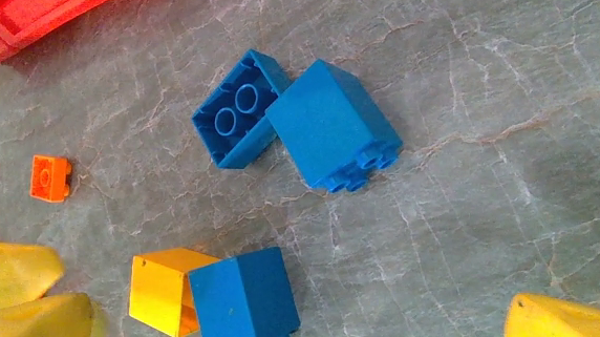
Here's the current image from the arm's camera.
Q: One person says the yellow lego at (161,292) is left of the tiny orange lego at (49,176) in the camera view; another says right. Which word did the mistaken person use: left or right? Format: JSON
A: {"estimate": "left"}
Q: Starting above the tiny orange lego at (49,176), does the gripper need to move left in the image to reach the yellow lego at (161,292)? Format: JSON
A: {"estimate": "no"}
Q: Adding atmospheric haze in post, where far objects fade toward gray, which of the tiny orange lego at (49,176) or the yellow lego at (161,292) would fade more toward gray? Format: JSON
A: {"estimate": "the tiny orange lego"}
